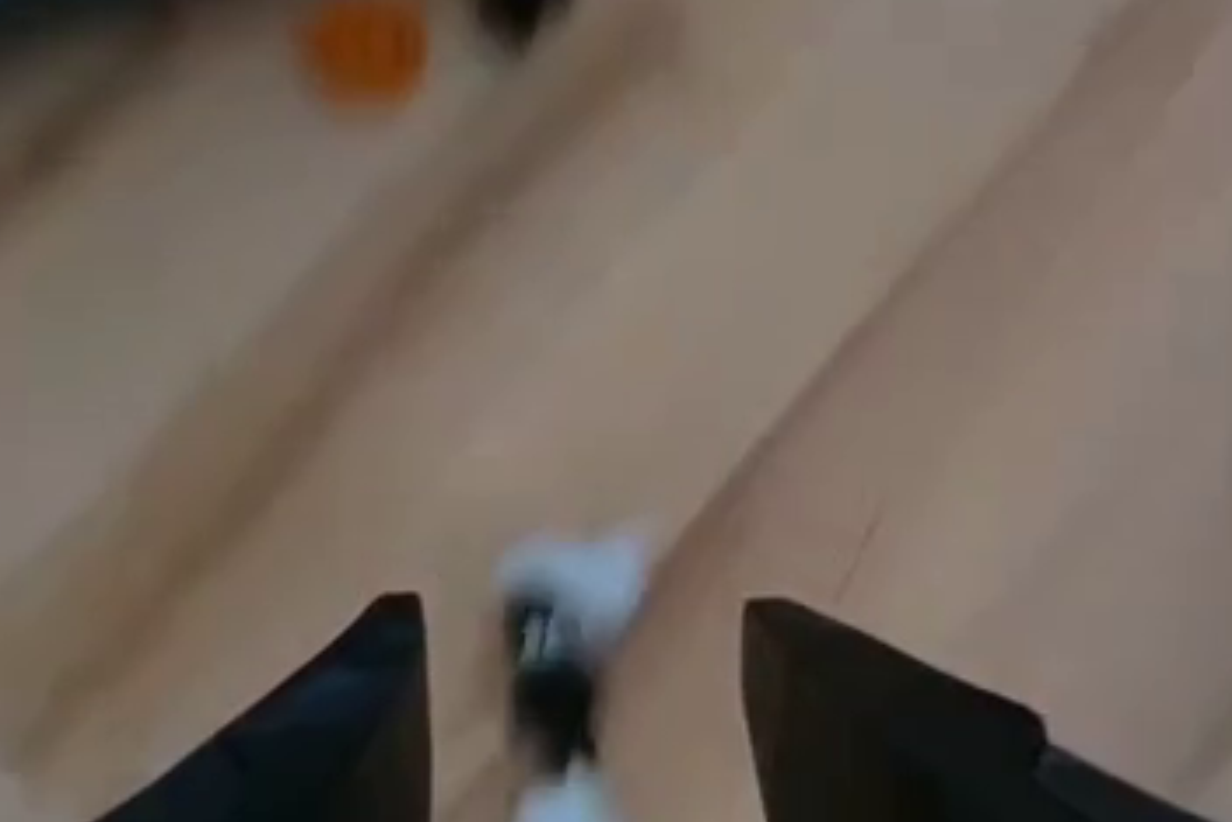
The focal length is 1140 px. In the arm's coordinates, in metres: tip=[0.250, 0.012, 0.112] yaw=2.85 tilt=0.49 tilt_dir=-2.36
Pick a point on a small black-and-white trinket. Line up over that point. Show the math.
Small black-and-white trinket: pixel (554, 708)
Going straight down, the gripper lands at: (412, 603)
Gap right in the picture: about 0.027 m
Gap up in the picture: about -0.021 m
Picture right, in the arm's axes = (cos(yaw), sin(yaw)) = (cos(2.85), sin(2.85)) = (-0.958, 0.287)
Picture up, in the arm's axes = (-sin(yaw), cos(yaw)) = (-0.287, -0.958)
Move = gap right * picture right + gap up * picture up = 0.027 * (-0.958, 0.287) + (-0.021) * (-0.287, -0.958) = (-0.020, 0.028) m
New position = tip + move = (0.250, 0.012) + (-0.020, 0.028) = (0.230, 0.040) m
Distance to move = sqrt((-0.020)^2 + 0.028^2) = 0.034 m
Lined up to begin with (within 0.02 m)? 0.034 >= 0.02, so no
